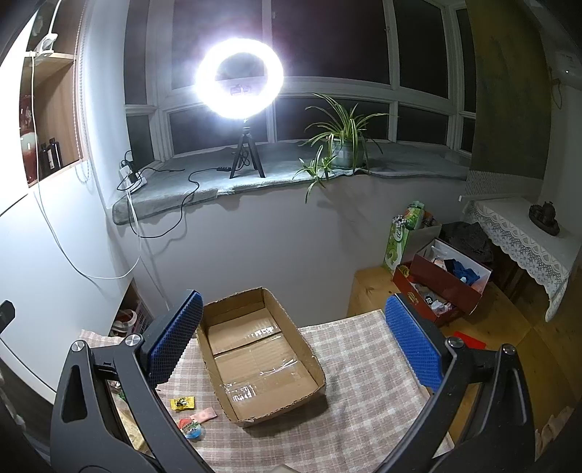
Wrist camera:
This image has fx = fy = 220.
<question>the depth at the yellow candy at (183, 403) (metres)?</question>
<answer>Around 0.28 m.</answer>
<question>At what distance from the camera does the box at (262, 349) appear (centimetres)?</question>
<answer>40 cm.</answer>
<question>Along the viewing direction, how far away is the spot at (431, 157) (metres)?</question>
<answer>1.08 m.</answer>
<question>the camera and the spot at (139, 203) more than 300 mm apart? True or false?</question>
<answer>true</answer>
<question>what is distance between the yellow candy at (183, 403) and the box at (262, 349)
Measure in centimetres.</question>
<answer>It comes to 20 cm.</answer>
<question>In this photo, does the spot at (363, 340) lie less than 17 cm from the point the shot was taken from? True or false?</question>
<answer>false</answer>
